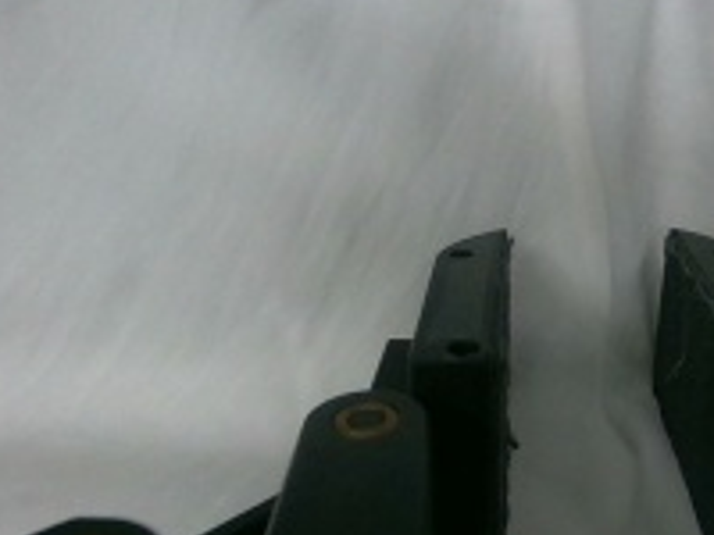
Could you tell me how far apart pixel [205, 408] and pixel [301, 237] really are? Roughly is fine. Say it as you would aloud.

one inch

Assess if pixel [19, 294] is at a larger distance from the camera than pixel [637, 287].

yes

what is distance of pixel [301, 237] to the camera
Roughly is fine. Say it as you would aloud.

five inches

